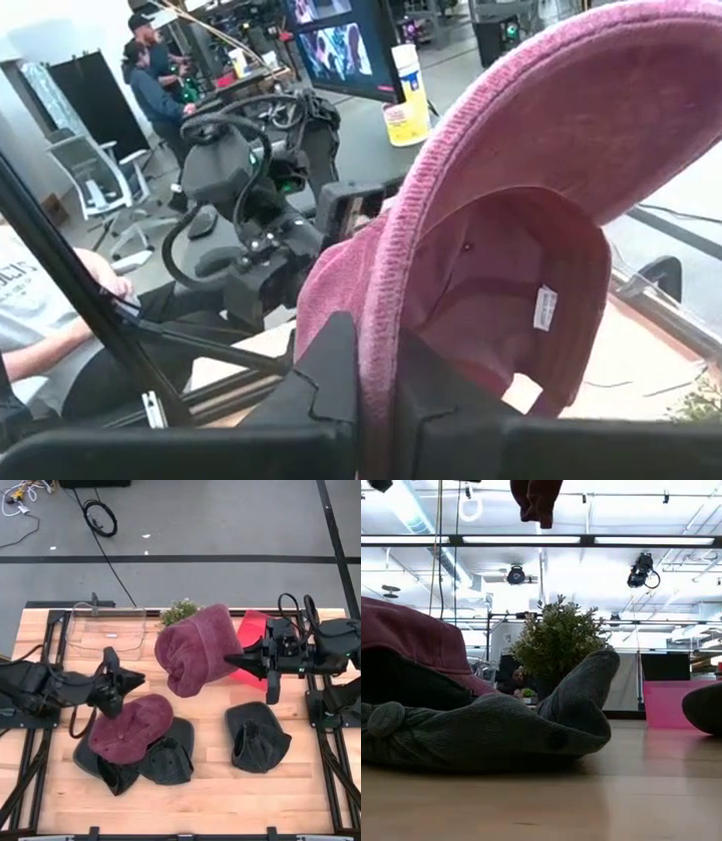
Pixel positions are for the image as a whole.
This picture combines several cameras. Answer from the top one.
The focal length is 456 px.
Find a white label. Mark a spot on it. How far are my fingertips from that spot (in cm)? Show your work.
Where the fingertips would meet: pixel (360, 332), depth ≈ 10.9 cm
White label: pixel (546, 309), depth ≈ 16.8 cm
Ahead = object depth - fingertip depth = 16.8 - 10.9 = 5.9 cm
Right of the fingertips ≈ 7.5 cm
Down from the fingertips ≈ 0.1 cm
Straight-line distance = √(ahead² + right² + down²) = √(5.9² + 7.5² + 0.1²) = 9.5 cm
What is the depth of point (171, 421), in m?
0.76
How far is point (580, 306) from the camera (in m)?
0.16
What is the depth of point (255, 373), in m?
0.82
